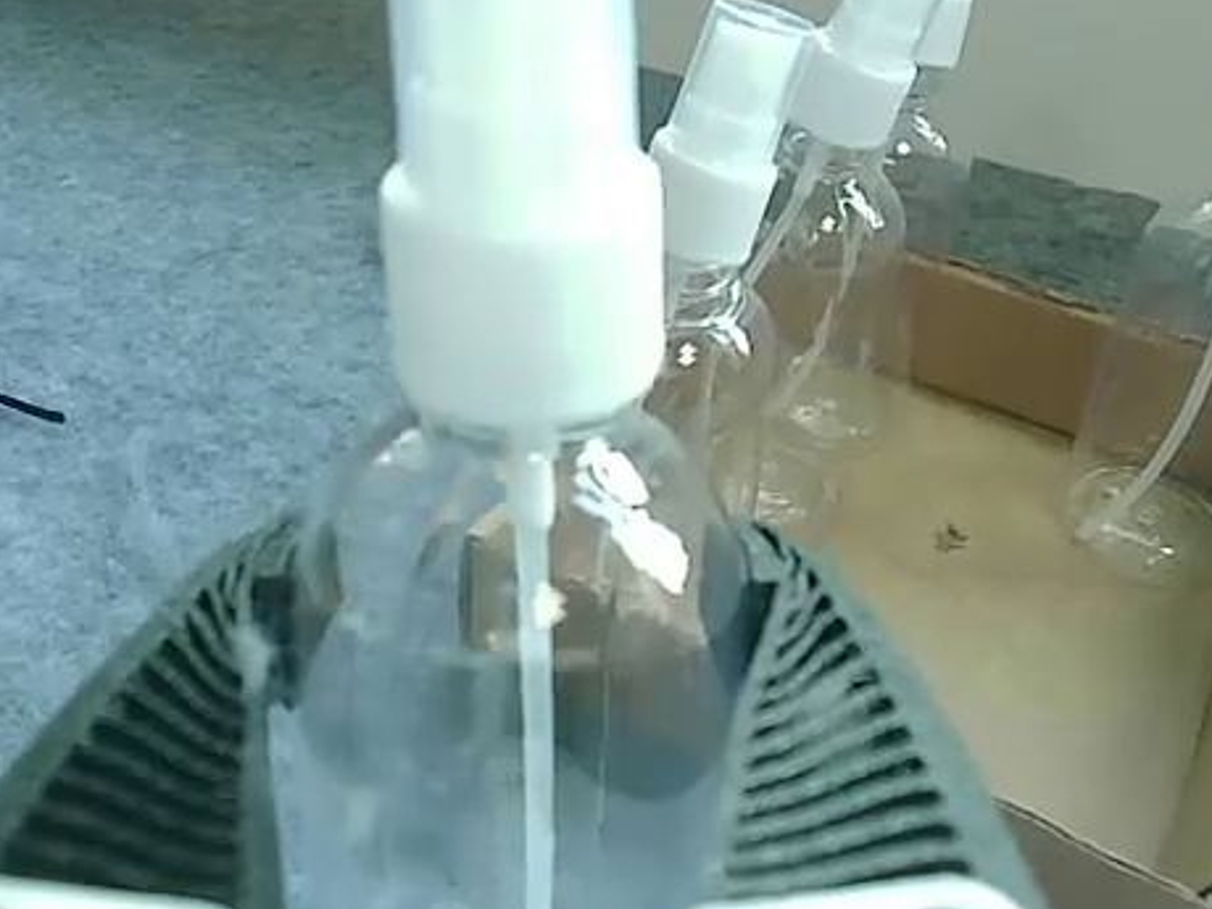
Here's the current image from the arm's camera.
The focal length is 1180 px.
If something struck the cardboard box seen at (1126,715) on its right as seen in the photo, would the cardboard box seen at (1126,715) move toward the middle or the edge of the frame? Answer: the middle
To move the cardboard box seen at (1126,715) away from the middle of the image, do I slide it right or left? Answer: right
